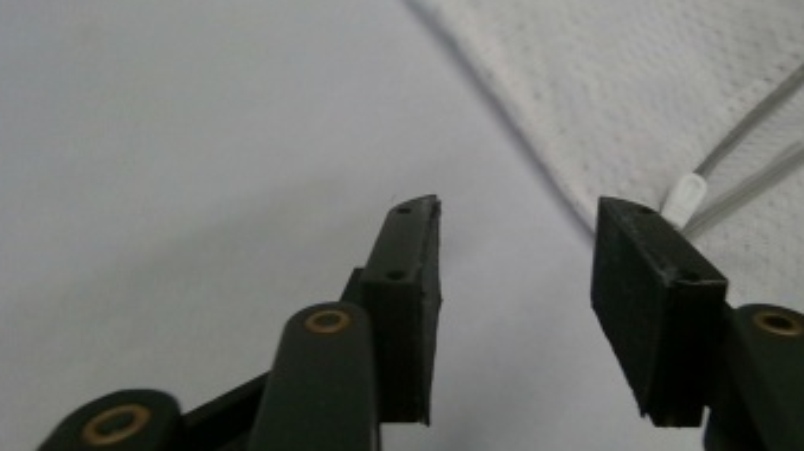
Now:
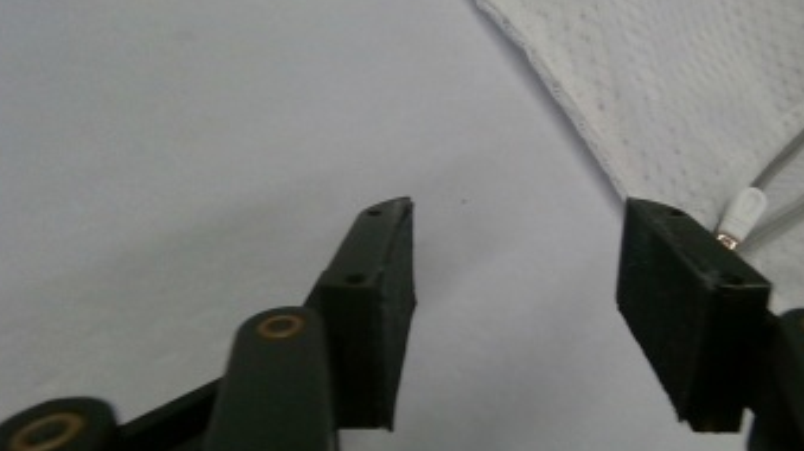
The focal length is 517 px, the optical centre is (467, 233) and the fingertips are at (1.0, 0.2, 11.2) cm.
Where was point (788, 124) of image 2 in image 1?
[733, 109]
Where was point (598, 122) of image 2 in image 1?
[534, 111]
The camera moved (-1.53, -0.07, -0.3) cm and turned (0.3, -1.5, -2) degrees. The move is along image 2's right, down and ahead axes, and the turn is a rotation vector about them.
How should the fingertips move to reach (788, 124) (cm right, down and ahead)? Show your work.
Match in image 1: (733, 109)
Lens distortion: small
Corrected for the turn = (733, 109) rotated by (-0.3, 1.5, 2) degrees = (754, 120)
Shift in x = 754 - 788 = -34 px
Pixels from centre = 754 - 467 = 287 px
Depth = (focal length × move right - pixels from centre × move ahead) / shift = (517 × (-1.53) - 287 × (-0.3)) / (-34) = (-791.01 - (-86.1)) / (-34) = -704.91 / (-34) = 20.7 cm
Right of the camera ≈ 13.0 cm
Down from the camera ≈ -4.4 cm
Offset = (right, down, depth) - fingertips = (13.0, -4.4, 20.7) - (1.0, 0.2, 11.2) = (12.0, -4.6, 9.5) cm
Would the fingertips close on that exact spot? no
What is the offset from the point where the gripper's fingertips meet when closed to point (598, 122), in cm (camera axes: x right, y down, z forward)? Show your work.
Match in image 1: (534, 111)
Lens distortion: small
Corrected for the turn = (534, 111) rotated by (-0.3, 1.5, 2) degrees = (552, 116)
Shift in x = 552 - 598 = -46 px
Pixels from centre = 552 - 467 = 85 px
Depth = (focal length × move right - pixels from centre × move ahead) / shift = (517 × (-1.53) - 85 × (-0.3)) / (-46) = (-791.01 - (-25.5)) / (-46) = -765.51 / (-46) = 16.6 cm
Right of the camera = (x - centre x) × depth / focal length = (598 - 467) × 16.6 / 517 = 4.2 cm
Down from the camera = (y - centre y) × depth / focal length = (122 - 233) × 16.6 / 517 = -3.6 cm
Offset = (right, down, depth) - fingertips = (4.2, -3.6, 16.6) - (1.0, 0.2, 11.2) = (3.2, -3.8, 5.4) cm
Would the fingertips close on that exact spot? no
